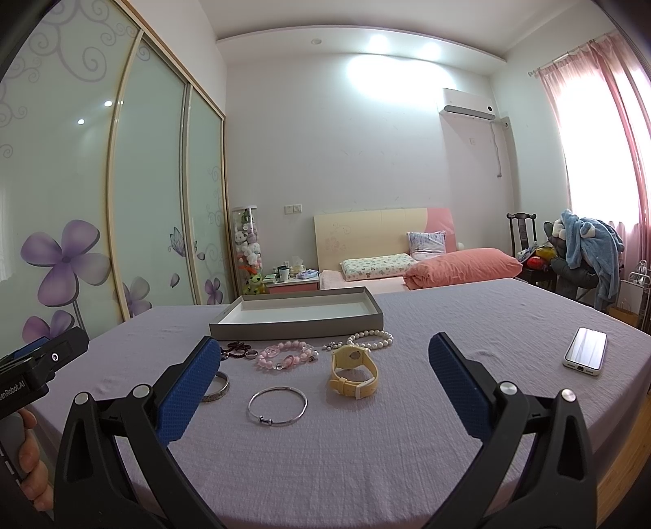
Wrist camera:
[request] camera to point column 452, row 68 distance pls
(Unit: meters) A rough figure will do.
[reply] Seen from the camera, point column 452, row 68 lies at a depth of 2.2m.
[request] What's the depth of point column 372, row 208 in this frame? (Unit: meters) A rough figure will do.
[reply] The camera sees point column 372, row 208 at a depth of 2.5m.
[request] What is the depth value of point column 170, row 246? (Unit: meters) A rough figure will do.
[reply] From the lens, point column 170, row 246 is about 1.4m away.
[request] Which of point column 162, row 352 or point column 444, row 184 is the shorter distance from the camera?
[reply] Of point column 162, row 352 and point column 444, row 184, the shallower in depth is point column 162, row 352.
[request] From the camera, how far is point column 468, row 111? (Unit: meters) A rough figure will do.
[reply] Point column 468, row 111 is at a depth of 2.2m.
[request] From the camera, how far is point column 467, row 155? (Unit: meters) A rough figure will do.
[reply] Point column 467, row 155 lies at roughly 2.4m from the camera.
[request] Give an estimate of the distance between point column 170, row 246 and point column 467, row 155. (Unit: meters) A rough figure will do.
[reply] The distance of point column 170, row 246 from point column 467, row 155 is about 3.1m.
